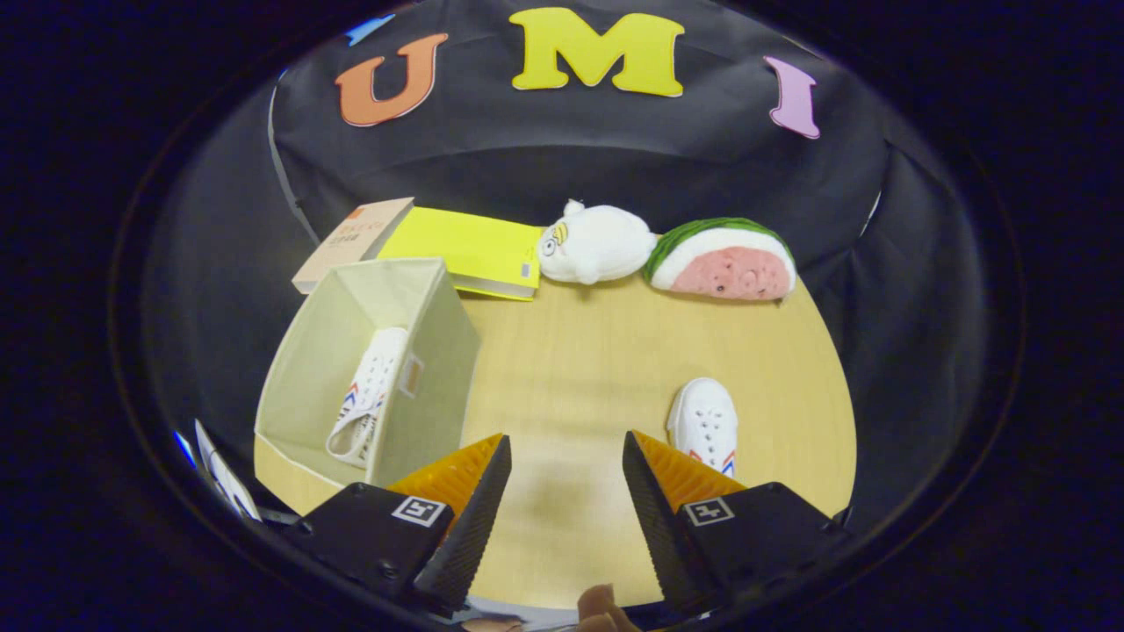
- If you measured from the camera, would the white canvas shoe at [704, 418] or the white plush at [599, 242] be closer?
a) the white canvas shoe
b) the white plush
- a
- Would you mind estimating how wide the white plush at [599, 242] is?
a) 0.366 m
b) 0.175 m
- b
- what depth is the yellow book at [486, 247] at
a) 0.836 m
b) 0.442 m
- b
- Need depth of the storage box at [392, 292] from the camera.
a) 0.455 m
b) 0.637 m
c) 0.893 m
d) 0.324 m
- d
- From the camera, how far is the watermelon-slice plush at [720, 257]?
a) 0.621 m
b) 0.383 m
- b
